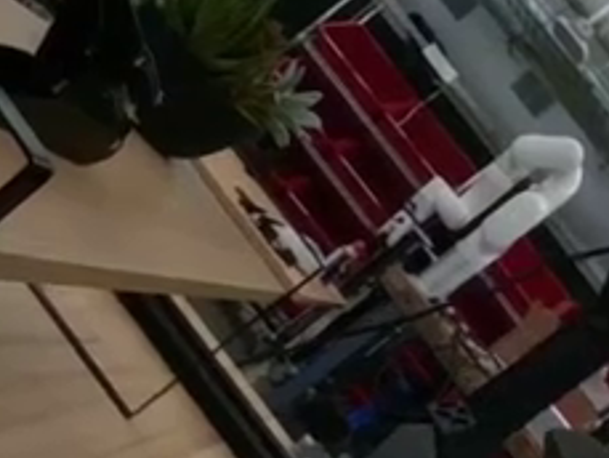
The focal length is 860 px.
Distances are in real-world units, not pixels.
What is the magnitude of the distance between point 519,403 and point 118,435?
32.9 centimetres

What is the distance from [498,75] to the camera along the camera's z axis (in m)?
4.37

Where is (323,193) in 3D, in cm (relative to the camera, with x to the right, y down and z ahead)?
(9.0, -14.5, 367.9)

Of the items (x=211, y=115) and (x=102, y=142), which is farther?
(x=211, y=115)

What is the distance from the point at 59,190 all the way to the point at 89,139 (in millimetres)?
35

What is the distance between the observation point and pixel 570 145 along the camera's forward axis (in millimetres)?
2421

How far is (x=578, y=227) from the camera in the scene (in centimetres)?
422.8

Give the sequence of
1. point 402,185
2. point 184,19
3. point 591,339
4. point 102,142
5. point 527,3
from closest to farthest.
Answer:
1. point 102,142
2. point 184,19
3. point 591,339
4. point 402,185
5. point 527,3

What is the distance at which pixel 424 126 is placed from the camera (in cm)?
372.8

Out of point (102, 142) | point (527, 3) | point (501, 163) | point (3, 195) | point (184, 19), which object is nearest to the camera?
point (3, 195)

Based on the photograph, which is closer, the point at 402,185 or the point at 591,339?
the point at 591,339

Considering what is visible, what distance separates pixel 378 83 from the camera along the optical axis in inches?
148.60

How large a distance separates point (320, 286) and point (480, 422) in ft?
5.77

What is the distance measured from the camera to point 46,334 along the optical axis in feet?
2.02

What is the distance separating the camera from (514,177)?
8.015 feet

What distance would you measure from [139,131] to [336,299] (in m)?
2.01

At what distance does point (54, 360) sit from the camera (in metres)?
0.60

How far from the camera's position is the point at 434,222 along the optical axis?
251.1cm

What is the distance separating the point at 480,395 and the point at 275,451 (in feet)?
0.66

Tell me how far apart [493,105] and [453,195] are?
2.03m

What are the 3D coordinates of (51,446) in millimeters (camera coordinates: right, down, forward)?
(-145, 126, 510)

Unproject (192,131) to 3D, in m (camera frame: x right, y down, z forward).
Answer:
(-0.066, -0.058, 0.554)

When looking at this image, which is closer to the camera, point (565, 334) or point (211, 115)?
point (211, 115)
